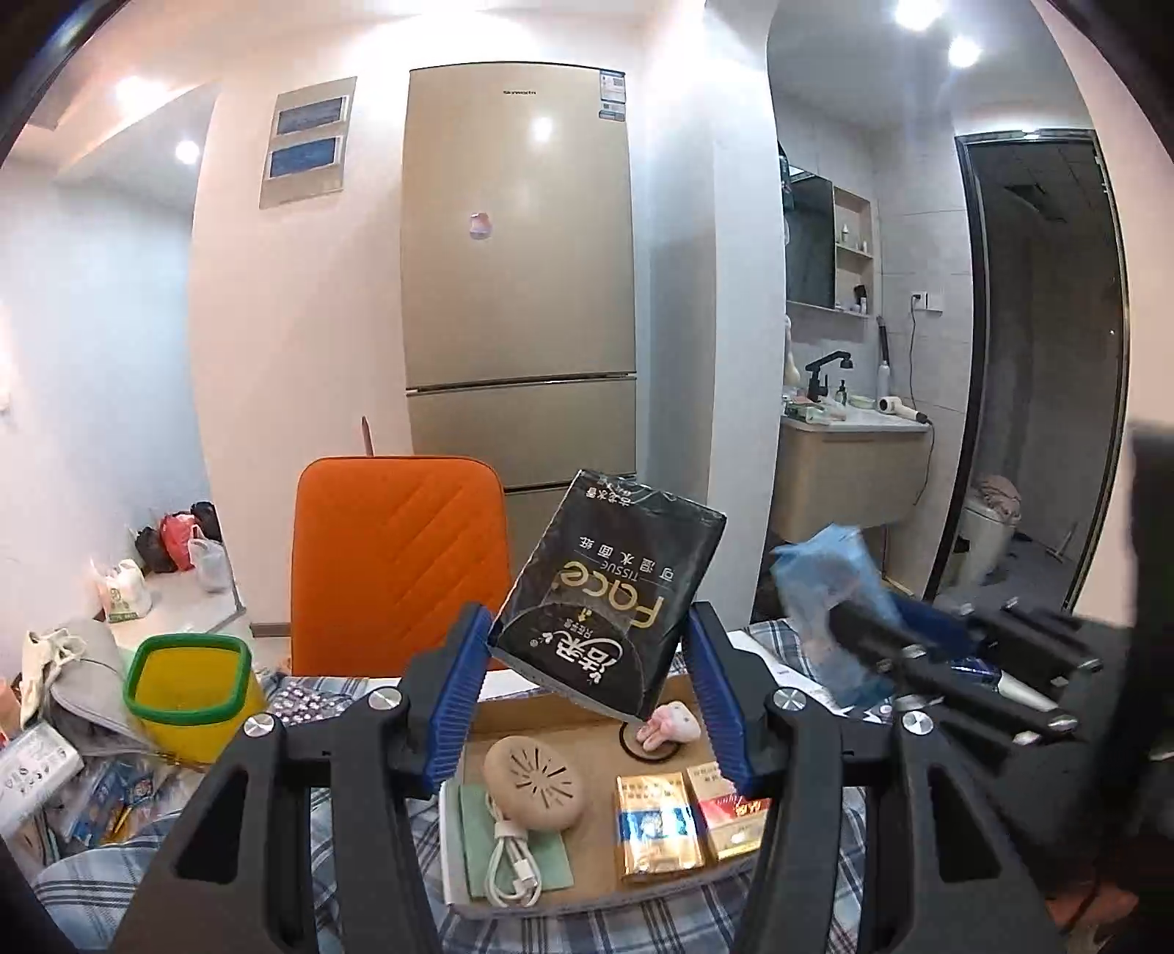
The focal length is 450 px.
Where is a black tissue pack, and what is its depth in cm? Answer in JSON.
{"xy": [593, 610], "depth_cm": 11.7}
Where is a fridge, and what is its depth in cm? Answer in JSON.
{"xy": [515, 227], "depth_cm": 83.8}
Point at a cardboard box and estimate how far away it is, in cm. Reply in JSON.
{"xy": [580, 733], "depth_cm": 35.3}
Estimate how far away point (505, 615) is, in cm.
11.9
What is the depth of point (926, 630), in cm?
13.1
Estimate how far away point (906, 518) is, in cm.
171.8
